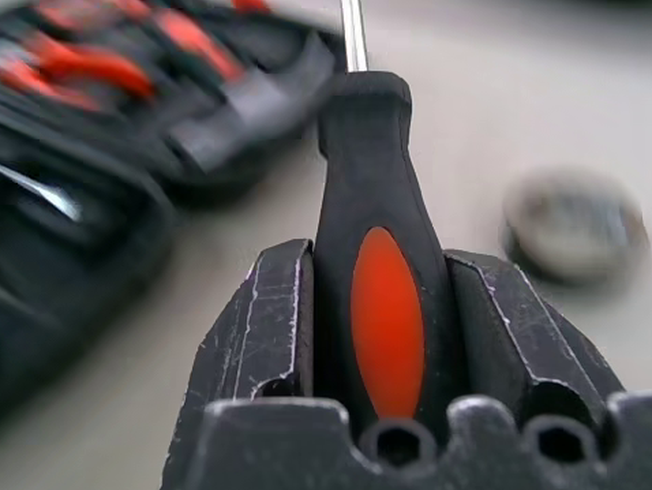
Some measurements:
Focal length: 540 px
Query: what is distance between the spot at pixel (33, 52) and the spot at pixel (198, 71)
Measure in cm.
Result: approximately 10.8 cm
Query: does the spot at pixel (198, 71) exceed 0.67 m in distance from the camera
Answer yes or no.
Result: no
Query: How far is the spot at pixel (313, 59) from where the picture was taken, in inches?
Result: approximately 10.9 in
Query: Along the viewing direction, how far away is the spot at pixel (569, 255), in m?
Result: approximately 0.201 m
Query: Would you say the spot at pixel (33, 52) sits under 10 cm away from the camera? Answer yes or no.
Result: no
